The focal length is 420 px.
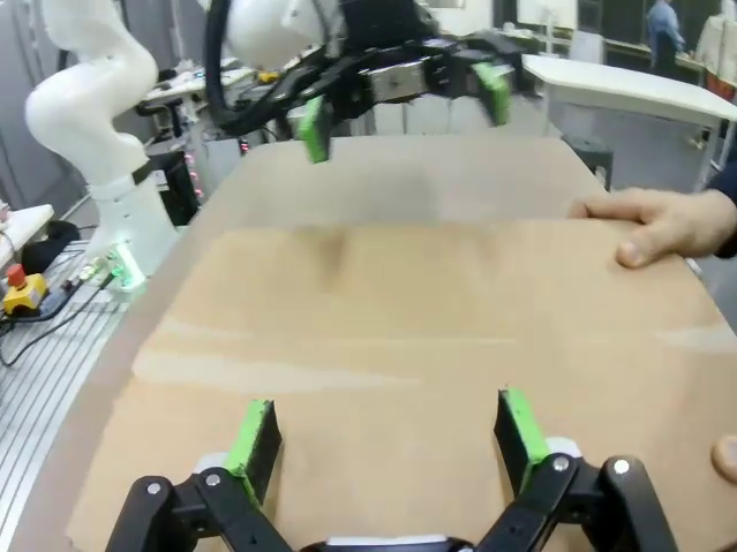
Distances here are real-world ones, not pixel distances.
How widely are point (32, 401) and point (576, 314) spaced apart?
2.278 ft

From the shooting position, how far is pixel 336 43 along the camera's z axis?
0.258m

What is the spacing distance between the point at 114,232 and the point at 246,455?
25.01 inches

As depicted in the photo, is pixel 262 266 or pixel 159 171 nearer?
pixel 262 266

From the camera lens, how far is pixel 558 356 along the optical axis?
0.531 feet

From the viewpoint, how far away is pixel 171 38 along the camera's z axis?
3.653 meters

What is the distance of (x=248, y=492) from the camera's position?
9.9cm

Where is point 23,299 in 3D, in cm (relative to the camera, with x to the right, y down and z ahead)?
(-64.0, 3.8, 58.3)

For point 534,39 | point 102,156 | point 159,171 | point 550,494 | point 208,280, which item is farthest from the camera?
point 534,39

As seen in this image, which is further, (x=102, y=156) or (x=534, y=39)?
(x=534, y=39)

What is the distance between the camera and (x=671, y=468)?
0.382 ft

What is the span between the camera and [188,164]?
82.92 inches

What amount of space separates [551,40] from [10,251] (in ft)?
17.653

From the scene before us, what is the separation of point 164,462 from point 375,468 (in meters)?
0.082

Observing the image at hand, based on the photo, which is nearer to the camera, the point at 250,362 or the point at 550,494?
the point at 550,494

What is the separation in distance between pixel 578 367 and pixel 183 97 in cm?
234.0

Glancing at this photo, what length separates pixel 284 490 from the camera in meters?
0.126

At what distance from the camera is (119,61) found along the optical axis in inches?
19.89

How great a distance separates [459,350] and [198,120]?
2.339 m

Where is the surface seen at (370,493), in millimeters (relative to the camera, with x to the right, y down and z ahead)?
(1, 72, 124)

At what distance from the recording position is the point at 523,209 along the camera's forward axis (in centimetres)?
50.0

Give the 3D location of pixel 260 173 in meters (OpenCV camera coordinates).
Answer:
(-0.175, -0.166, 0.644)

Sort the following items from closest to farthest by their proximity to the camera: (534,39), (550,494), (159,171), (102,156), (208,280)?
(550,494)
(208,280)
(102,156)
(159,171)
(534,39)
